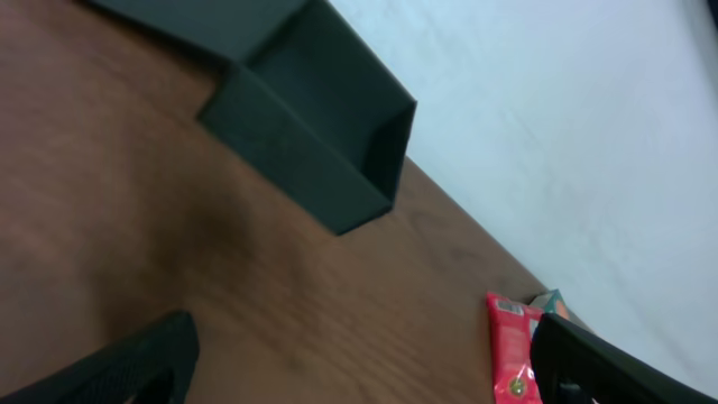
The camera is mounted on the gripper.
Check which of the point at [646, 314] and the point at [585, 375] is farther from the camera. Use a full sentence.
When the point at [646, 314] and the point at [585, 375] are compared by camera distance, the farther is the point at [646, 314].
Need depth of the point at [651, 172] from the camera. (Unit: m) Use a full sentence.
In camera coordinates, the point at [651, 172] has a depth of 0.548 m.
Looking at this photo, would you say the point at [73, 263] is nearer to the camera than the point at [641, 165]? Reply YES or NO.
YES
